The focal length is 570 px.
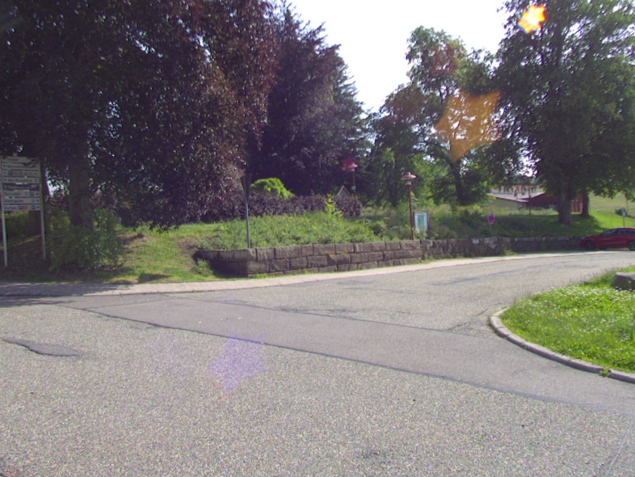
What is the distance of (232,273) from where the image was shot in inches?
603

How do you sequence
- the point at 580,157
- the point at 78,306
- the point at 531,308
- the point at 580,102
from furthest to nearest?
the point at 580,157 → the point at 580,102 → the point at 78,306 → the point at 531,308

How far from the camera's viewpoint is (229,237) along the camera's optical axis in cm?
1809

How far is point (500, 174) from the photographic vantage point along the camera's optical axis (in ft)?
137

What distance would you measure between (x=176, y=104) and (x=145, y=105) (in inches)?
32.9

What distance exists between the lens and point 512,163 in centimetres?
4131

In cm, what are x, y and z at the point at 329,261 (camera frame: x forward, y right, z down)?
(1782, 34, 69)

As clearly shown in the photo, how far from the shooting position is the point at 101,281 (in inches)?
522

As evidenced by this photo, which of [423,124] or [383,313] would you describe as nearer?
[383,313]

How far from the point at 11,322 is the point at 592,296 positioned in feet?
28.8

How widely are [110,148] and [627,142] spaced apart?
37908 mm

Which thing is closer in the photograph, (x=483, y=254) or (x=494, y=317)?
(x=494, y=317)

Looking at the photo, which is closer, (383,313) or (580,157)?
(383,313)

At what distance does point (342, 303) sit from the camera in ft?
33.8

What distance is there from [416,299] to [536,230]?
3329cm

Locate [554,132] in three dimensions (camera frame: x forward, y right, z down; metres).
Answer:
(39.51, 15.85, -6.93)

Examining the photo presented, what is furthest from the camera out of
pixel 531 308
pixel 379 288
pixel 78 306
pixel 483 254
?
pixel 483 254

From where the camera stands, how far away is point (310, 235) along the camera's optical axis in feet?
64.2

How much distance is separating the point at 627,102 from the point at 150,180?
36966 mm

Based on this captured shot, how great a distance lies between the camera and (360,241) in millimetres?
20433

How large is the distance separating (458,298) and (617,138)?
35488mm

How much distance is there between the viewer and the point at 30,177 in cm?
1429

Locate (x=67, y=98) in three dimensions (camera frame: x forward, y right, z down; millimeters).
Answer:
(11313, -5086, -2750)
